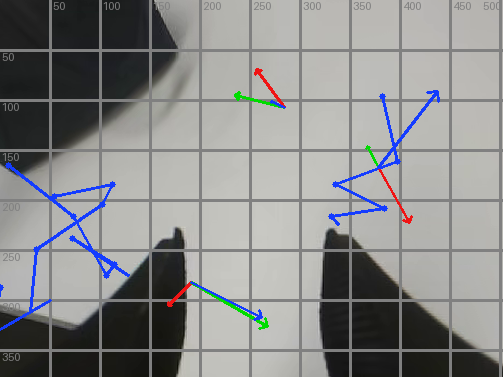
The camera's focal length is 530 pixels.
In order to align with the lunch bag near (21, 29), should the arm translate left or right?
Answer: Left
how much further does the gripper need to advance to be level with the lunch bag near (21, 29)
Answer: 33.3 cm
